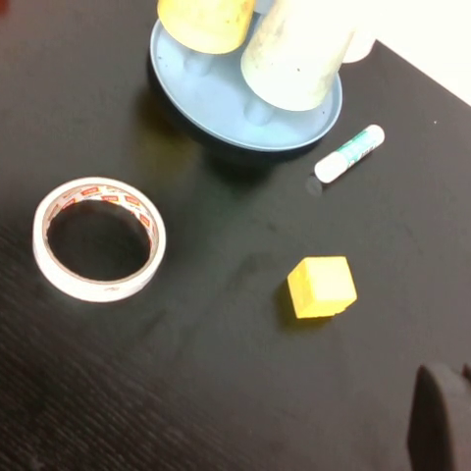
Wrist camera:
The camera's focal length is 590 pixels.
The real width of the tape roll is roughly 9.5 centimeters.
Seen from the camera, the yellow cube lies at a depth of 45.4 centimeters.
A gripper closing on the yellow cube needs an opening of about 5.0 centimeters.
